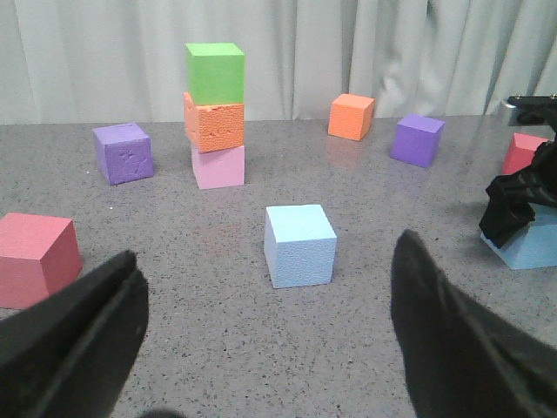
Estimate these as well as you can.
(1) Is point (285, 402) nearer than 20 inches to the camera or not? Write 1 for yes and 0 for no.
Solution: 1
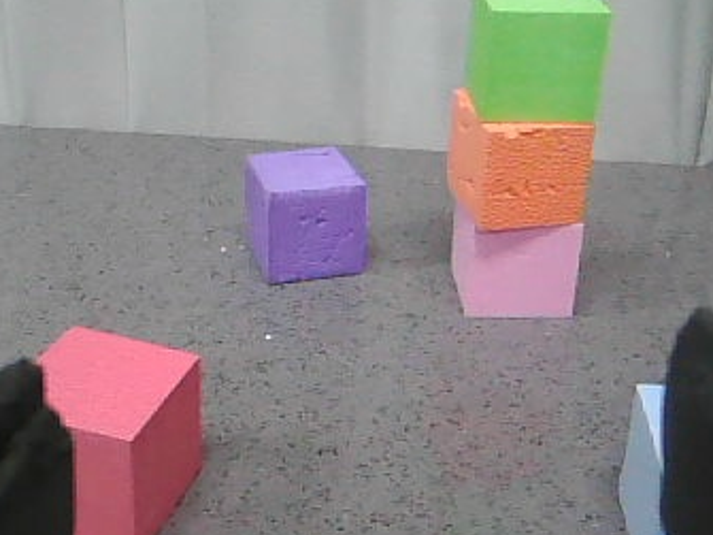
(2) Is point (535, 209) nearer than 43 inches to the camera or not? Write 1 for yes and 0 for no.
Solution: 1
